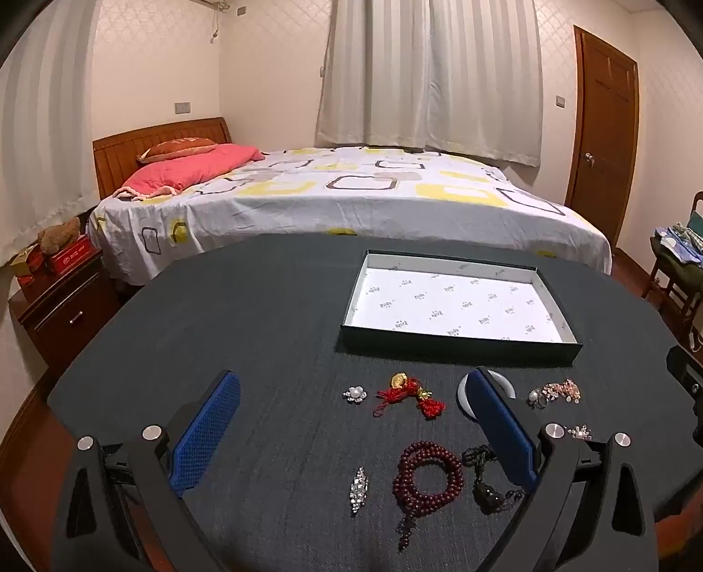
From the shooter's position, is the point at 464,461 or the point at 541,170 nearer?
the point at 464,461

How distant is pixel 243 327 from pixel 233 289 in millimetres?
118

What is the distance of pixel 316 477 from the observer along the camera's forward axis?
0.205 metres

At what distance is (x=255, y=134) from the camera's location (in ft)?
6.453

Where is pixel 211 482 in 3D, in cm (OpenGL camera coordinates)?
(-13.0, -18.0, -18.8)

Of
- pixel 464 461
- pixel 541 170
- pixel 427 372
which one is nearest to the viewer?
pixel 464 461

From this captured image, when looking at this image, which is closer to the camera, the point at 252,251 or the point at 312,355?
the point at 312,355

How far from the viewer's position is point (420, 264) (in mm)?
490

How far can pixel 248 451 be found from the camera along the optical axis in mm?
223

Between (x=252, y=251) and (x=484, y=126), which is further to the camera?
(x=484, y=126)

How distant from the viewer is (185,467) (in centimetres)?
5.9

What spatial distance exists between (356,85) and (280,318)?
1914mm

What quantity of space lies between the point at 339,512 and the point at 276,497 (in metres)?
0.056

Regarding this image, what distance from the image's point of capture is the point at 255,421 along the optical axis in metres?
0.253

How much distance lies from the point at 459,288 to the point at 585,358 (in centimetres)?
24.6

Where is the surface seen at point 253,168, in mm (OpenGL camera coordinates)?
(-507, 607, -1297)

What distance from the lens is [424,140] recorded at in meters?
1.747

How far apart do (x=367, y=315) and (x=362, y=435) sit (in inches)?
7.25

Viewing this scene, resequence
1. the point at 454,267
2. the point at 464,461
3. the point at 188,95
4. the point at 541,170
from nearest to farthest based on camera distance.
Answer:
the point at 464,461
the point at 454,267
the point at 188,95
the point at 541,170

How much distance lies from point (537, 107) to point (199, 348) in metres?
2.361

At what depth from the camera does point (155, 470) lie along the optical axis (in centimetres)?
4.8

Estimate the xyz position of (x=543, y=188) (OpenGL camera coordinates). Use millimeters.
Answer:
(1535, 794, -1772)

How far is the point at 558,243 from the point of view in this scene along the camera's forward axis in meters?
0.623
